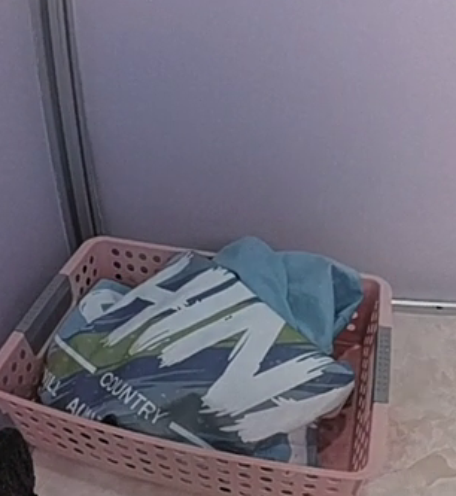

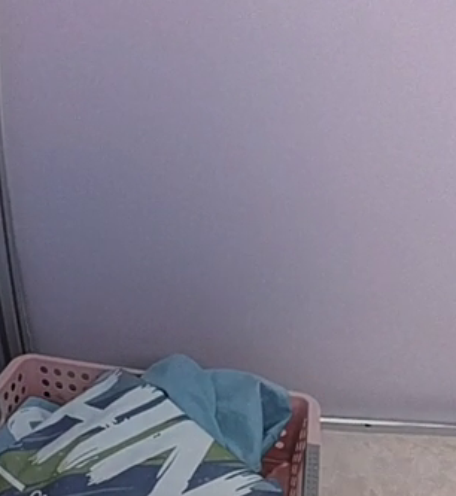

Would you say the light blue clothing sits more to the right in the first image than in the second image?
Yes.
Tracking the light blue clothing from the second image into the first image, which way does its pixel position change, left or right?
Right.
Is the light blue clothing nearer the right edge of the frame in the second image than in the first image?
No.
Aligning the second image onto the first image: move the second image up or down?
Up.
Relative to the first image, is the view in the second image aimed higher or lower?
Higher.
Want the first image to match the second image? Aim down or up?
Up.
